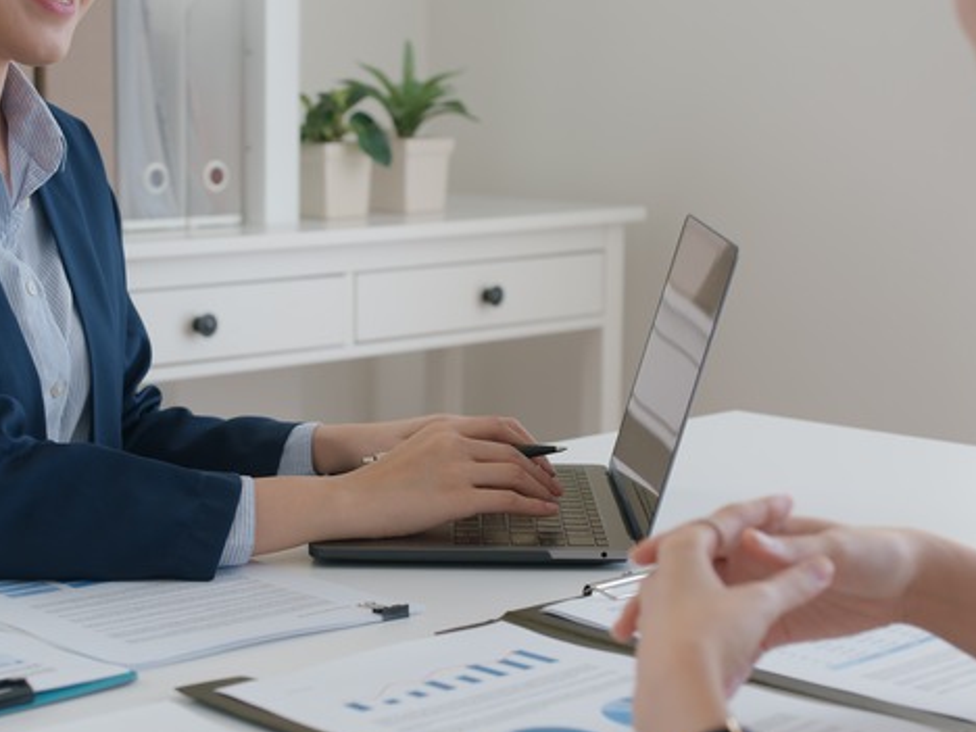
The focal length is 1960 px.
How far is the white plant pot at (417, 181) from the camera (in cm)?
316.6
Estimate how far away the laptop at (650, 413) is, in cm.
143.9
